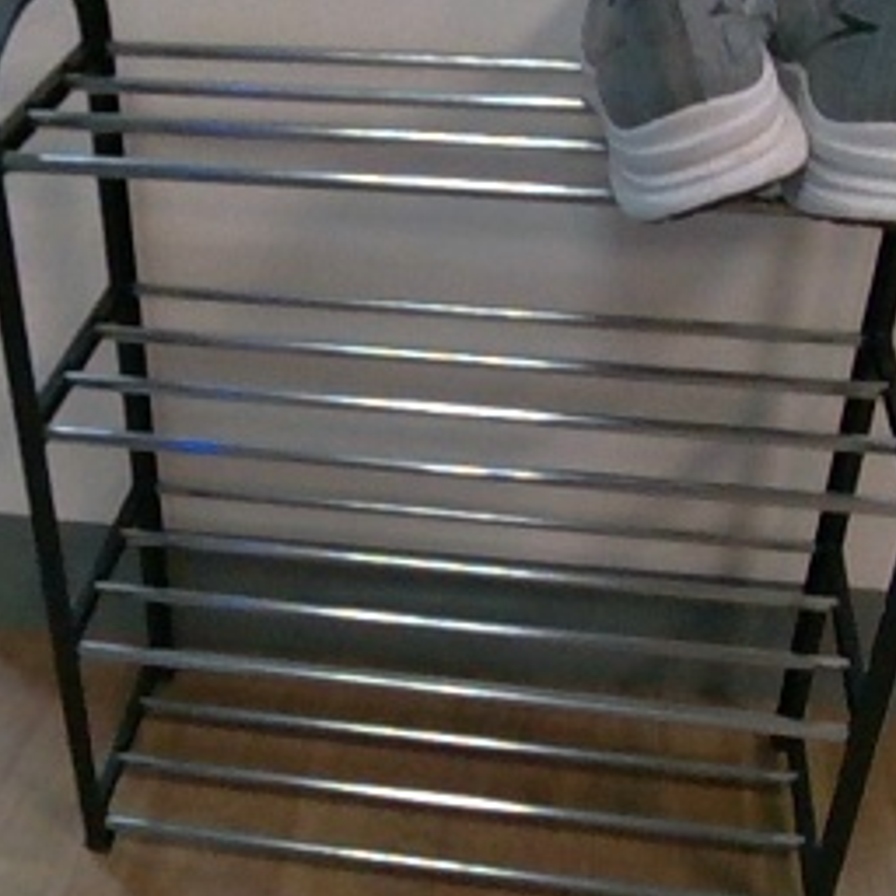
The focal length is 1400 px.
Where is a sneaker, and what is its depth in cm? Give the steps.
Location: (698, 120)
Edge pixels: (582, 57), (769, 11)
Apparent span = √((769 - 582)² + (57 - 11)²) = 193 px
True span ≈ 7.6 cm
Depth = focal length · true span / apparent span = 1400 · 7.6 / 193 = 55.1 cm
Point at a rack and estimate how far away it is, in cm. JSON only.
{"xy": [645, 743], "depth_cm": 97.8}
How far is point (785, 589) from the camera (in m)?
0.925
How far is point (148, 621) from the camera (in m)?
1.000
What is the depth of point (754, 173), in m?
0.562
